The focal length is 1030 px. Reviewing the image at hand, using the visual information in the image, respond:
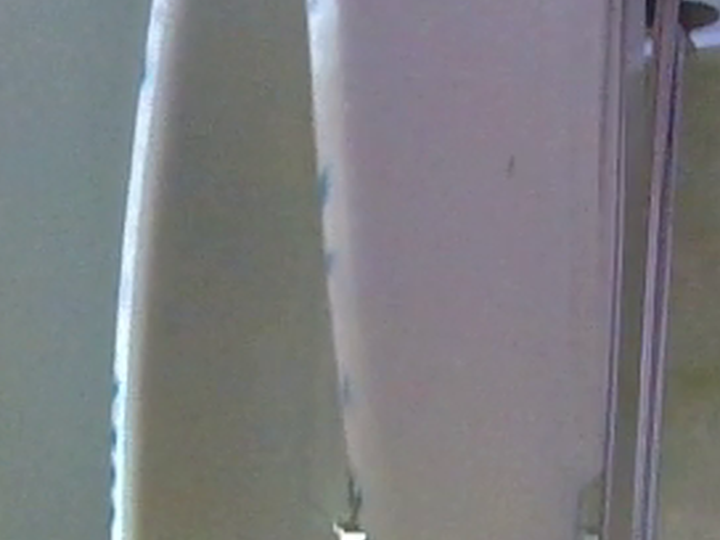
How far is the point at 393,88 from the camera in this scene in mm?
70

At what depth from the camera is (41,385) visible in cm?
10.6

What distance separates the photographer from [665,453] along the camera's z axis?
26.3cm

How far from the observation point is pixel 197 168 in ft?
0.26

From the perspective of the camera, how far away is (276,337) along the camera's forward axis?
0.310ft

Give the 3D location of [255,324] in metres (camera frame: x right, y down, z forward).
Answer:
(-0.009, 0.005, 0.092)

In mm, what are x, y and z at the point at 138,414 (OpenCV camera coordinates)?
(-18, 12, 86)

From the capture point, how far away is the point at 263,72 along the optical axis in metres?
0.08

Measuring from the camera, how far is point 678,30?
13.25 inches

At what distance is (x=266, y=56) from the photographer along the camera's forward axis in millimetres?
80

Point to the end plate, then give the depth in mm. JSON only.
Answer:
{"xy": [461, 170], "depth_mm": 78}
